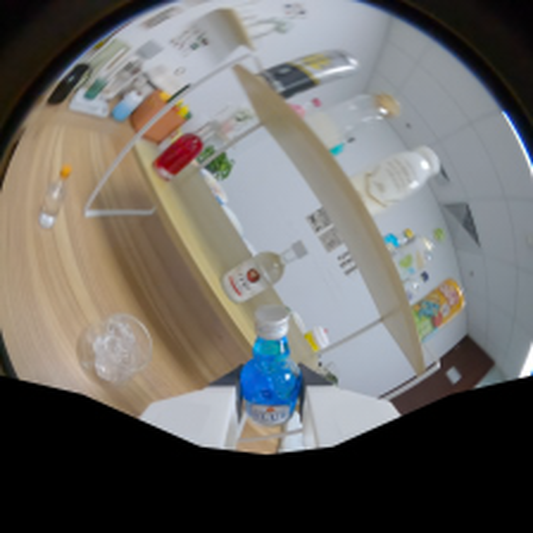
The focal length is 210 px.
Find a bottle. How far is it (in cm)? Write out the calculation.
Pixel: (255, 274)
Endpoints: (226, 291), (305, 248)
Size in the image = √((305 − 226)² + (291 − 248)²) = 90 px
Actual size ≈ 9.8 cm
Distance from the camera = focal length × actual size ÷ size in the image = 210 × 9.8 ÷ 90 = 22.9 cm
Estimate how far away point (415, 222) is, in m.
1.762
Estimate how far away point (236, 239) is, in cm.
36.6
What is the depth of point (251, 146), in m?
1.885
